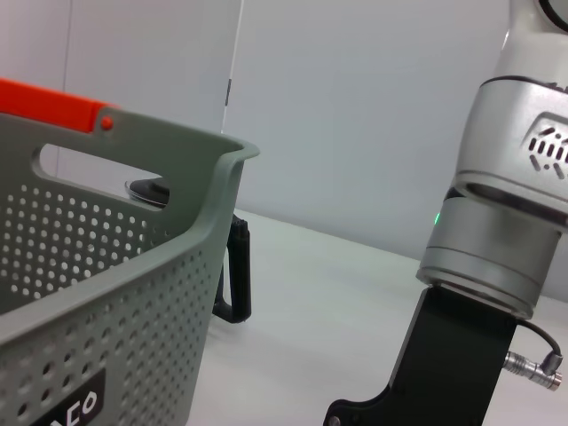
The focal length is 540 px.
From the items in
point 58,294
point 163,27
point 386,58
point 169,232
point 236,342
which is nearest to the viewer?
point 58,294

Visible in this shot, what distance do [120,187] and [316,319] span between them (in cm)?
28.5

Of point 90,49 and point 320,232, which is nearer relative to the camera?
point 90,49

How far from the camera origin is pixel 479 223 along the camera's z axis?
0.860 ft

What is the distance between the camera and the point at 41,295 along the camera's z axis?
15.99 inches

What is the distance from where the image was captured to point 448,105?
76.6 centimetres

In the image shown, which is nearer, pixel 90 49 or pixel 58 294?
pixel 58 294

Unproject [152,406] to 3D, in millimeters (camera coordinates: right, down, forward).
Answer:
(-63, 96, 273)

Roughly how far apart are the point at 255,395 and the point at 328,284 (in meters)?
0.26

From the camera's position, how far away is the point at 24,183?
1.293 ft

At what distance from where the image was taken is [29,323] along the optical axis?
0.16 meters

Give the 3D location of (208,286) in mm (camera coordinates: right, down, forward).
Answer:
(-39, 39, 306)

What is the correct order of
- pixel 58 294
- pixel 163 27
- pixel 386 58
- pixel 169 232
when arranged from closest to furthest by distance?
pixel 58 294, pixel 169 232, pixel 163 27, pixel 386 58

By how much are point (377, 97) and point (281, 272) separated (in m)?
0.31

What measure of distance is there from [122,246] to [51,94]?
11.6 centimetres

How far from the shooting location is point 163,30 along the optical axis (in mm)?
649

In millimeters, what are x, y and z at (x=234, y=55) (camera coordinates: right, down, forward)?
(-66, -247, 831)

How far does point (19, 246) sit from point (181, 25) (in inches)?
15.28

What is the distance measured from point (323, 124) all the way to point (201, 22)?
0.23 meters

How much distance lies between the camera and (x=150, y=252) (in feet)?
0.75

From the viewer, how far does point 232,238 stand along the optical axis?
44.6 centimetres

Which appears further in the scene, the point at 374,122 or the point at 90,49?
the point at 374,122

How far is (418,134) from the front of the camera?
2.578ft
